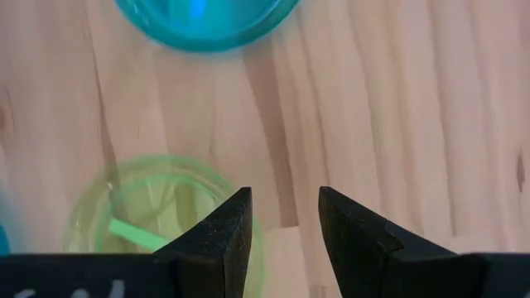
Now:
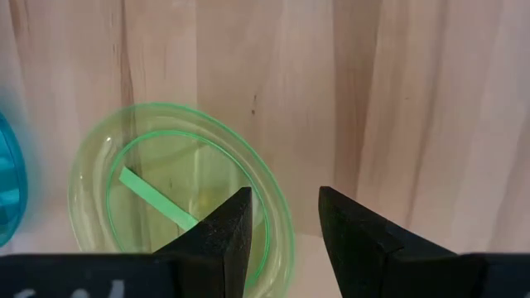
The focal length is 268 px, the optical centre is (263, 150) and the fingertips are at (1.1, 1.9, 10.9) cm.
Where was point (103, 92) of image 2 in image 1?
[88, 159]
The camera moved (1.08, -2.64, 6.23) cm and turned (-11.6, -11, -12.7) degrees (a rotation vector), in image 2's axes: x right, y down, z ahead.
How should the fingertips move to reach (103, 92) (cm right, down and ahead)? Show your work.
In image 1: (88, 159)
Lens distortion: small
Without the rotation = (88, 159) rotated by (11.6, 11, 12.7) degrees = (158, 76)
Parallax in x = 158 − 103 = 55 px
Pixels from centre = 158 − 263 = -105 px
Depth = (focal length × move right − pixels from centre × move ahead) ÷ parallax = (268 × 1.08 − (-105) × 6.23) ÷ 55 = (289.44 − (-654.15)) ÷ 55 = 943.59 ÷ 55 = 17.2 cm
Right of the camera = (x − centre x) × depth ÷ focal length = (103 − 263) × 17.2 ÷ 268 = -10.3 cm
Down from the camera = (y − centre y) × depth ÷ focal length = (92 − 150) × 17.2 ÷ 268 = -3.7 cm
Offset = (right, down, depth) − fingertips = (-10.3, -3.7, 17.2) − (1.1, 1.9, 10.9) = (-11.4, -5.6, 6.3) cm
Between the fingers? no
